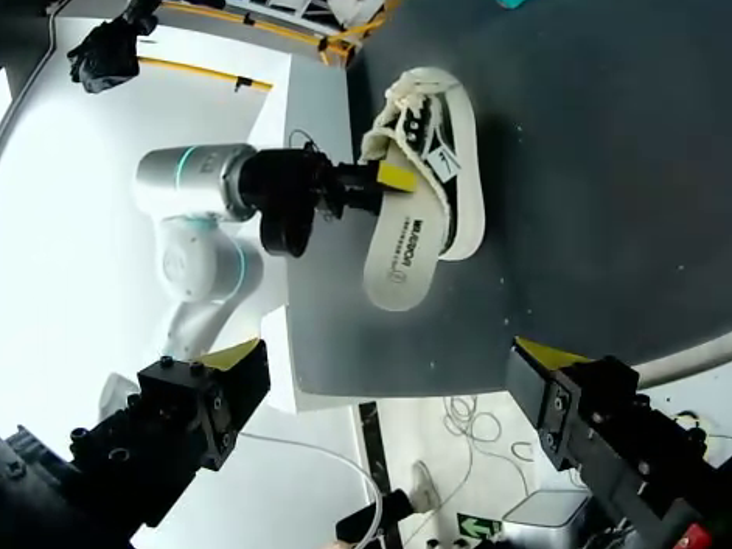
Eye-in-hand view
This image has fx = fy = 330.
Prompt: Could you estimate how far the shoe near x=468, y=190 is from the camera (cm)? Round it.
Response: around 32 cm

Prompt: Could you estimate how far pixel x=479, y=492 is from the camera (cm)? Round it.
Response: around 115 cm

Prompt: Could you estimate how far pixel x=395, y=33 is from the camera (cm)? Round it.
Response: around 49 cm

